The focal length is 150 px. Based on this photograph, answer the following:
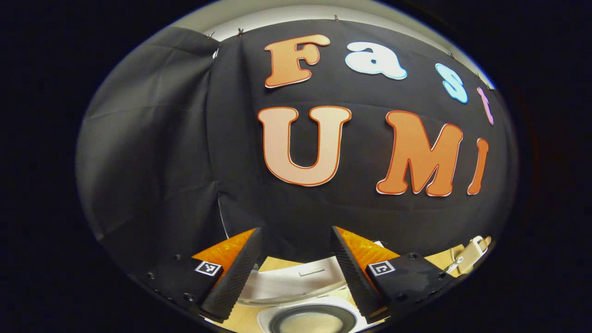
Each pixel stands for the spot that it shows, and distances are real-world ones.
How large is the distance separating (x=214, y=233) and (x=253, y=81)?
2.773 ft

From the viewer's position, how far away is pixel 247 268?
3.57 inches

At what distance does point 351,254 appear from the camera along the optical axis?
0.089m

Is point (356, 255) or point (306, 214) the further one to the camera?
point (306, 214)

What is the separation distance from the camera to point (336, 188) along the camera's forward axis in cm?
49.3

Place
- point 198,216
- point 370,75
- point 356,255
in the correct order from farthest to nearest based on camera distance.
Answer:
point 198,216 → point 370,75 → point 356,255

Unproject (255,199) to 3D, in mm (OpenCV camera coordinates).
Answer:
(-189, 162, 639)

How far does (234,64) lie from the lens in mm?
490

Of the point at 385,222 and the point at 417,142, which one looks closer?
the point at 417,142

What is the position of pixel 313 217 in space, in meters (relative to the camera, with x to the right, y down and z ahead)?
(0.064, 0.221, 0.550)

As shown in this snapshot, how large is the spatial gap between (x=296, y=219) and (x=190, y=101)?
75.6 cm

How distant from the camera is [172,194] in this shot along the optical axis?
41.8 centimetres

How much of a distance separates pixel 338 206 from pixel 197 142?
663mm

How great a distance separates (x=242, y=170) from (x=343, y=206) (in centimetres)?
44.9

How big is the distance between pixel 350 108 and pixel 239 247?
48.6 centimetres

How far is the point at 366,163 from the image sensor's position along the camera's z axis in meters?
0.443

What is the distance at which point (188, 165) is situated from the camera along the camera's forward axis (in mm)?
500

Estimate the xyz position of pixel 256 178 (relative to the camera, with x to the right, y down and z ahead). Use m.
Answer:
(-0.176, 0.051, 0.612)

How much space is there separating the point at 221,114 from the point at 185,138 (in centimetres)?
20.2

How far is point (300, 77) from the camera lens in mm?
436

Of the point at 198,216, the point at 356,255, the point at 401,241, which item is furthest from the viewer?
the point at 198,216

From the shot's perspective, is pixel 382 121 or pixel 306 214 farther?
pixel 306 214

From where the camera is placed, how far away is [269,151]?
54.2cm
